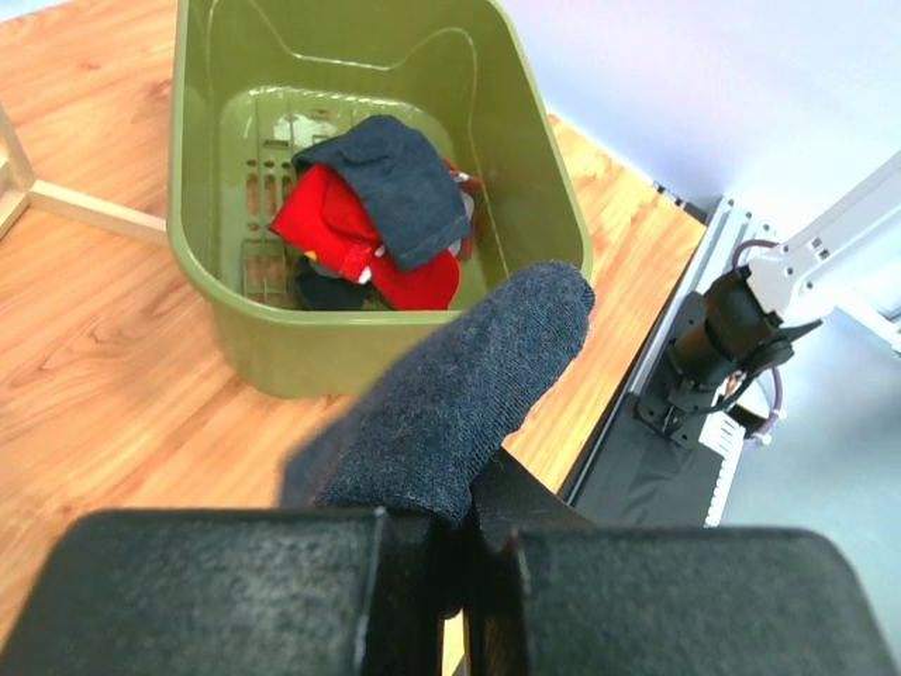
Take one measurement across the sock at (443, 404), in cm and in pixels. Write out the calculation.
Physical span: about 2.4 cm
Edge pixels: (401, 357), (490, 457)
Apparent span = sqrt((490 - 401)^2 + (457 - 357)^2) = 134 px
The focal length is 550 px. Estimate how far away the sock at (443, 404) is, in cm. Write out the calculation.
Depth = focal length * physical span / apparent span = 550 * 2.4 / 134 = 9.9 cm
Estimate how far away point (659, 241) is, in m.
0.682
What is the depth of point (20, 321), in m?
0.411
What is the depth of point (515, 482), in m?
0.092
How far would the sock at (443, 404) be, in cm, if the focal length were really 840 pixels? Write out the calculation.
Depth = focal length * physical span / apparent span = 840 * 2.4 / 134 = 15.0 cm
